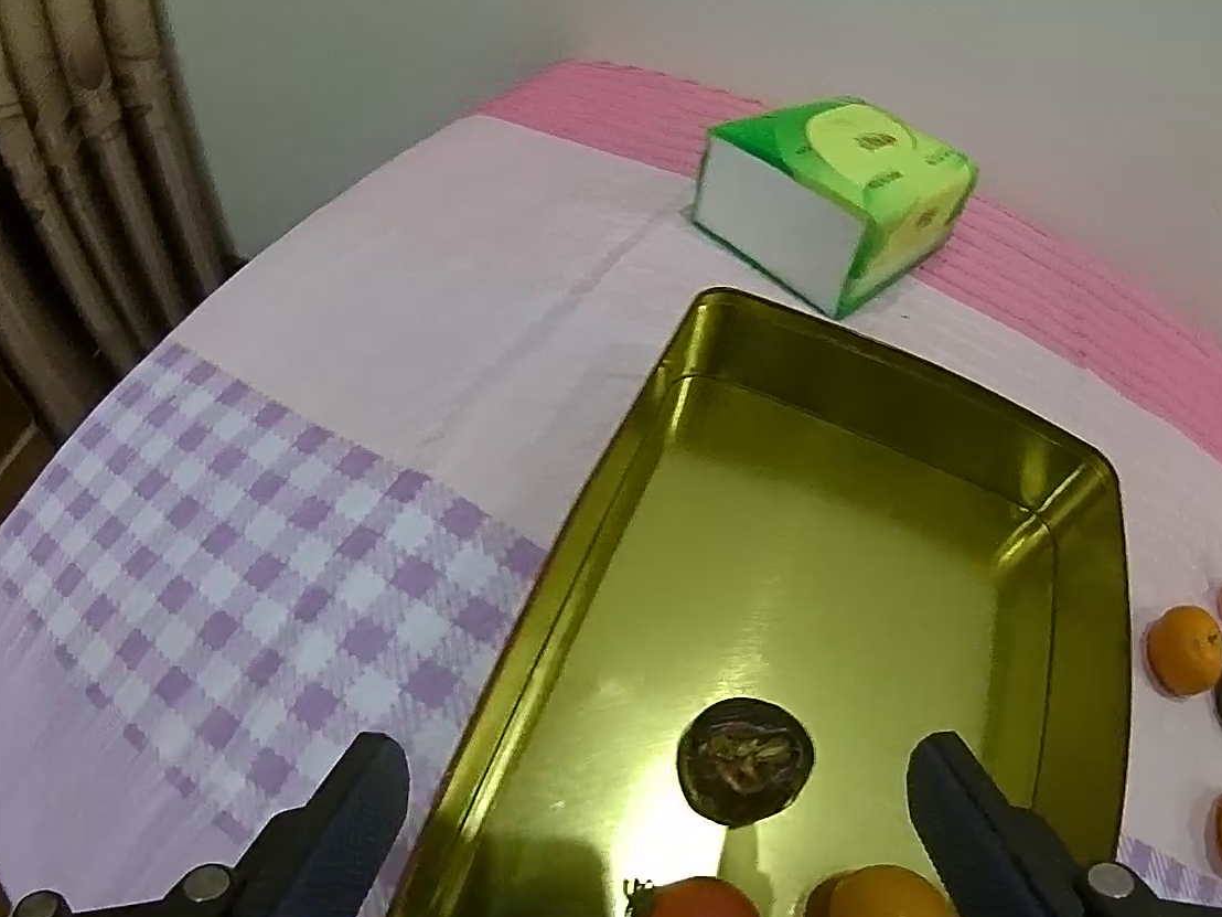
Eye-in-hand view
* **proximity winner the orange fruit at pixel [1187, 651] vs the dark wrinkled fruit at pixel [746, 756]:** the dark wrinkled fruit
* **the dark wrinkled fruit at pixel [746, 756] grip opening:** 3.9 cm
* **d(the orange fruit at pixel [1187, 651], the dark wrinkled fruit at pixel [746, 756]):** 19.7 cm
